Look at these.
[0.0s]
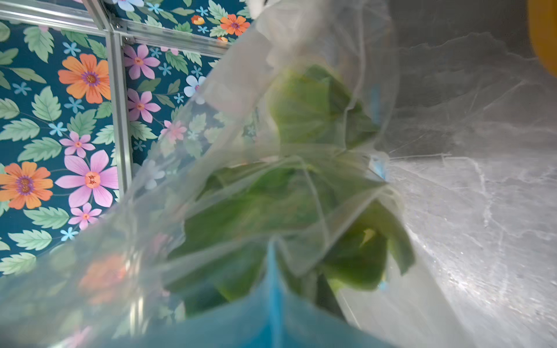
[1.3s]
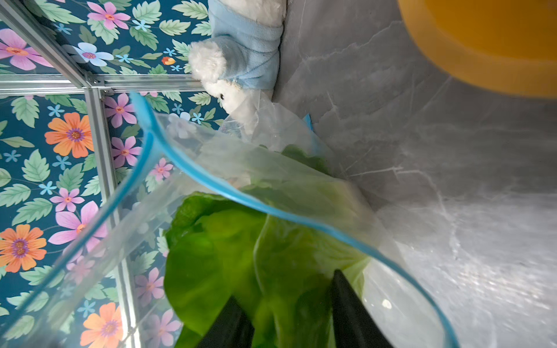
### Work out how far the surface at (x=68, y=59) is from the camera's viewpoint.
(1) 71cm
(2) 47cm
(2) 47cm

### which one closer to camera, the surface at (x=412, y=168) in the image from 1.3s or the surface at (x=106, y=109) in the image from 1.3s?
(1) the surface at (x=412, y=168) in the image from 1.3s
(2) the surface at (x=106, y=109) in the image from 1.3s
(1) the surface at (x=412, y=168) in the image from 1.3s

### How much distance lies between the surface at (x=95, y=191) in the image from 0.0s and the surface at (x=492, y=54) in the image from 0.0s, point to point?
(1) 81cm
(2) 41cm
(1) 81cm

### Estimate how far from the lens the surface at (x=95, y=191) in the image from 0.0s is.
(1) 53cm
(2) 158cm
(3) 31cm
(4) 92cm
(1) 53cm

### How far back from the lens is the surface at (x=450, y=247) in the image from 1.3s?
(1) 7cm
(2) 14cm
(2) 14cm

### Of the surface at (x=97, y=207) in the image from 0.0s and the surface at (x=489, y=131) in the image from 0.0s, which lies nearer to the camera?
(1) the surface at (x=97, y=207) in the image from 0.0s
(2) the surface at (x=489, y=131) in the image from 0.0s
(2) the surface at (x=489, y=131) in the image from 0.0s

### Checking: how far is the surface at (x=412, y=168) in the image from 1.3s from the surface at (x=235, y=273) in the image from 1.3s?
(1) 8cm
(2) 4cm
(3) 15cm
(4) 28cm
(3) 15cm

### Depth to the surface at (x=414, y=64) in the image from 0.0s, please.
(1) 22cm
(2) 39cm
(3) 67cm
(1) 22cm

